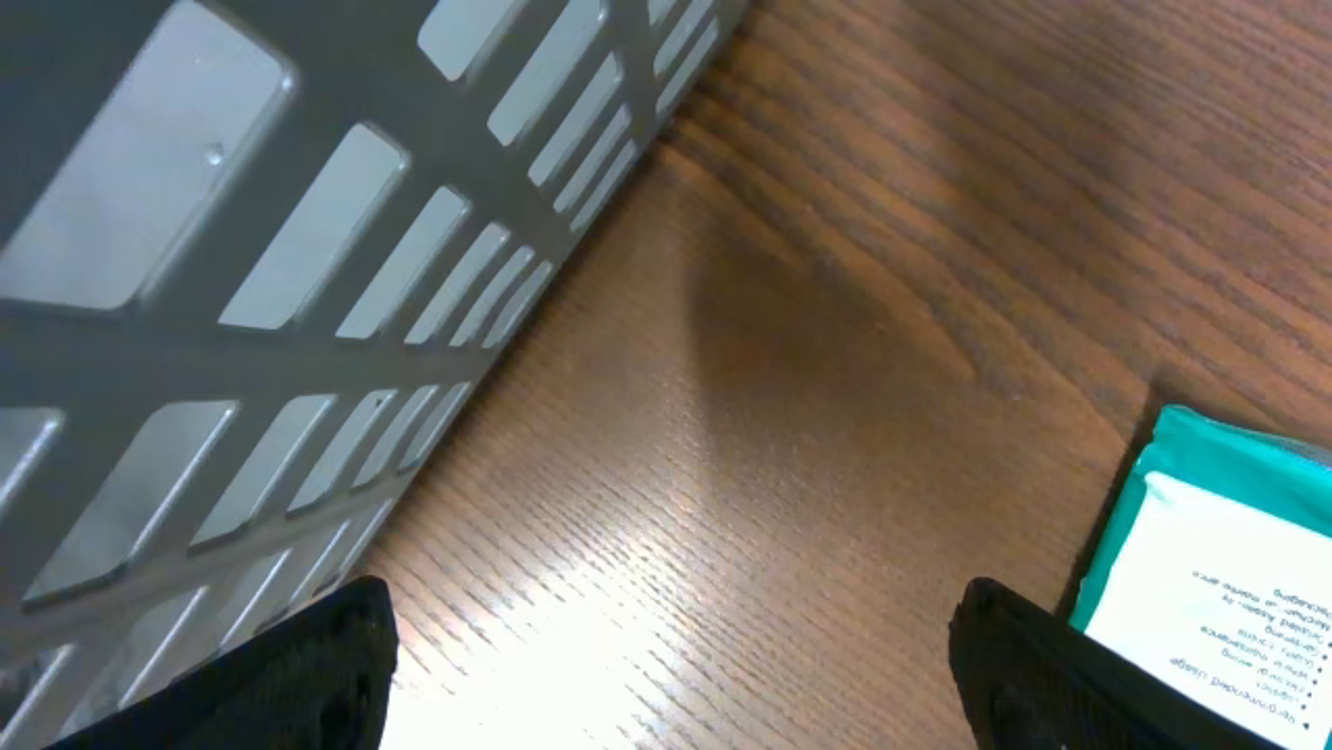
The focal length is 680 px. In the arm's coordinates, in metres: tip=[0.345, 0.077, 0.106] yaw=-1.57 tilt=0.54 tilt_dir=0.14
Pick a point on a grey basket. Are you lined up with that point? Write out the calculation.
Grey basket: pixel (313, 173)
Spot straight below the gripper: (700, 513)
Error right in the image ≈ -0.034 m
Error up in the image ≈ 0.053 m
Image right, in the arm's axes = (cos(yaw), sin(yaw)) = (cos(-1.57), sin(-1.57)) = (0.001, -1.000)
Image up, in the arm's axes = (-sin(yaw), cos(yaw)) = (1.000, 0.001)
Move = error right · image right + error up · image up = -0.034 · (0.001, -1.000) + 0.053 · (1.000, 0.001) = (0.053, 0.034) m
New position = tip + move = (0.345, 0.077) + (0.053, 0.034) = (0.398, 0.111) m
Length of the move = √(0.053² + 0.034²) = 0.063 m
Lined up (within 0.02 m)? 0.063 ≥ 0.02, so no
